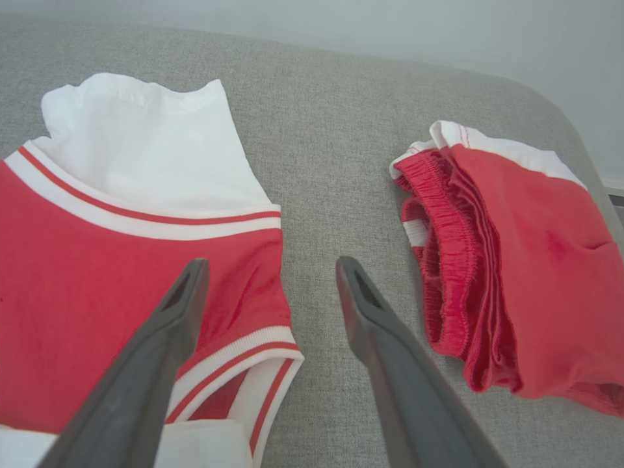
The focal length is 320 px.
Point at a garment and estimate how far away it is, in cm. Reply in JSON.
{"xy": [532, 311], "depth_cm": 14.9}
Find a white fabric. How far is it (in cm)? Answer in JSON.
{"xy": [142, 138], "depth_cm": 19.2}
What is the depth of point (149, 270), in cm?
16.2
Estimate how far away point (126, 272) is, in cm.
16.1
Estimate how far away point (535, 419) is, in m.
0.173
